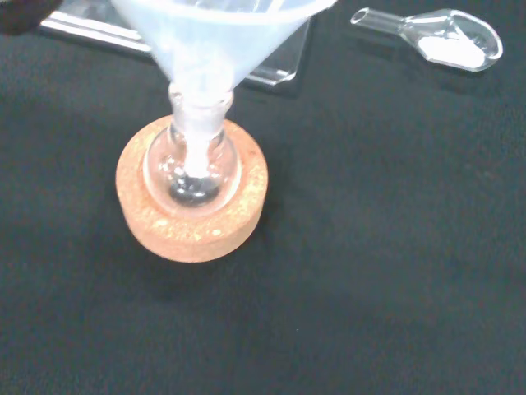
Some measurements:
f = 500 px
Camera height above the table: 10.2 inches
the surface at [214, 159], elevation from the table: 2.0 inches
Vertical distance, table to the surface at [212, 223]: 1.1 inches
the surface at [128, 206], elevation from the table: 1.1 inches
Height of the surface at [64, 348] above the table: 0.0 inches
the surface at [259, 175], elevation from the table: 1.1 inches
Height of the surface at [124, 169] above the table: 1.1 inches
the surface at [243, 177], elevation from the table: 1.2 inches
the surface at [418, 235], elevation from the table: 0.0 inches
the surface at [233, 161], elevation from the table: 1.6 inches
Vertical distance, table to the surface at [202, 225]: 1.1 inches
